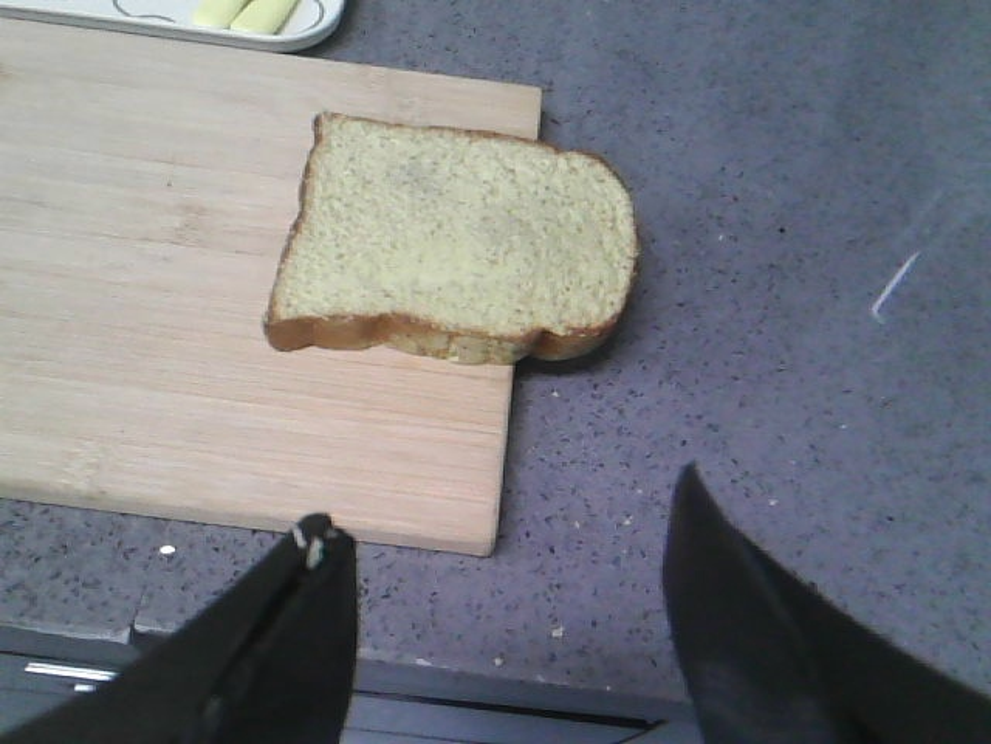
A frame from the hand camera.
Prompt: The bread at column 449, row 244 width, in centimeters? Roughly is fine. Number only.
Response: 14

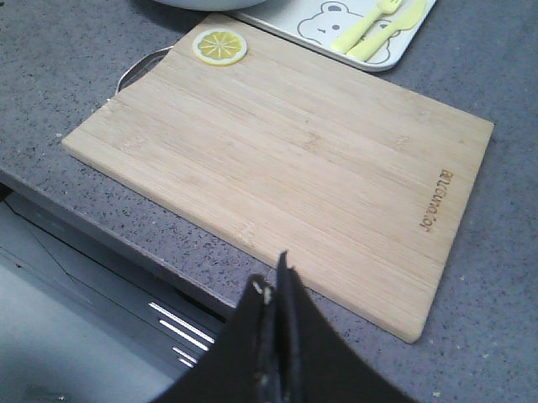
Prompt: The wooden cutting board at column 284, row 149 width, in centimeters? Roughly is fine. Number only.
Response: 32

